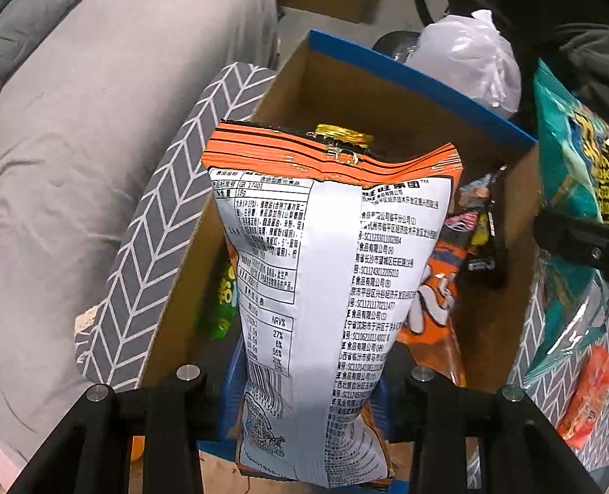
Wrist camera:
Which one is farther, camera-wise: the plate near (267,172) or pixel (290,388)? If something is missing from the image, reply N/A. N/A
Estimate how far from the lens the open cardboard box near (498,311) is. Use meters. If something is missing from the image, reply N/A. 0.202m.
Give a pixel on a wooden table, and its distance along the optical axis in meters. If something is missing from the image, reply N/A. N/A
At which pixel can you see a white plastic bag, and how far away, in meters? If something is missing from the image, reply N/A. (467,59), 0.426m
